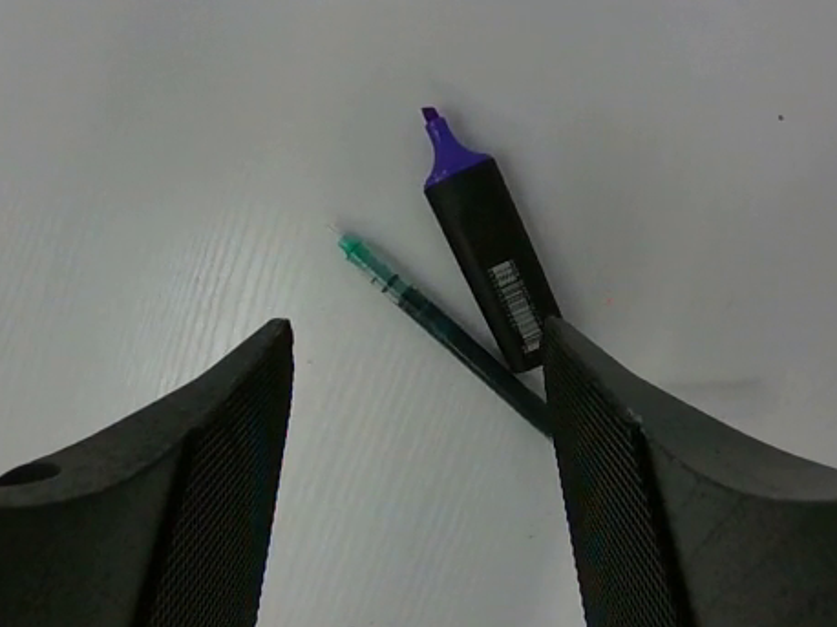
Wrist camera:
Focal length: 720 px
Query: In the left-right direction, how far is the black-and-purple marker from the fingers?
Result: Right by 1.7 cm
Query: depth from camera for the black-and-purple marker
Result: 24.8 cm
